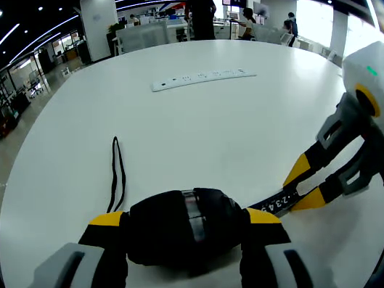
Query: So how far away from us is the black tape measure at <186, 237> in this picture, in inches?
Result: 2.8 inches.
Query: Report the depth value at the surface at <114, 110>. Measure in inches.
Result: 11.4 inches.
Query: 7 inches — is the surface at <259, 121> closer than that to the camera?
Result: No.
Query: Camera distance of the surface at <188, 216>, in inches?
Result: 3.0 inches.
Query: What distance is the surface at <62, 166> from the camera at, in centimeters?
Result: 19.4 centimeters.
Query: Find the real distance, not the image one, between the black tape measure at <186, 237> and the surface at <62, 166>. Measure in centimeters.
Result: 25.2 centimeters.
